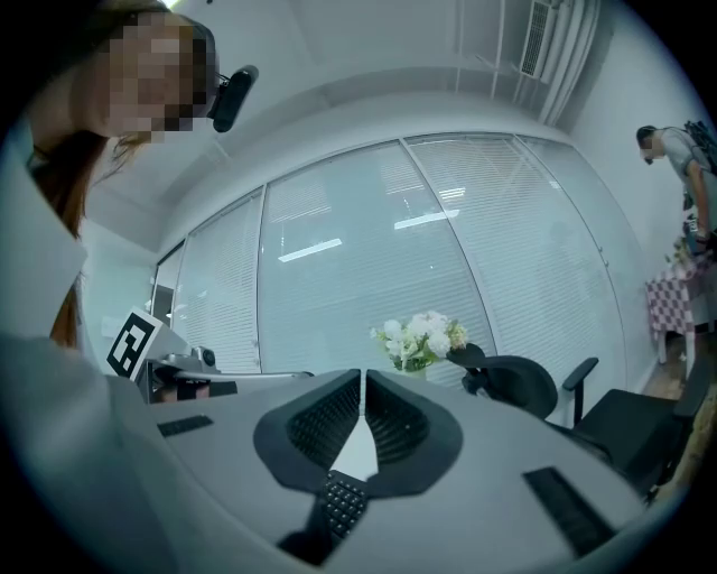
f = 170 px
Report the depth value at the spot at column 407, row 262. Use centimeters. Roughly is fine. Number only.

73

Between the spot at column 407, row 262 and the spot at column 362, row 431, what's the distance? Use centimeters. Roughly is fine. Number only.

67

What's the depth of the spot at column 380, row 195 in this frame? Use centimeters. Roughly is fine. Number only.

86

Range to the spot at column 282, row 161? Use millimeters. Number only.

1146

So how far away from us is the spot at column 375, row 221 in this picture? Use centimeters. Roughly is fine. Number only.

82

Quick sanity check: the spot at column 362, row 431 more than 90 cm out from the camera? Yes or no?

no

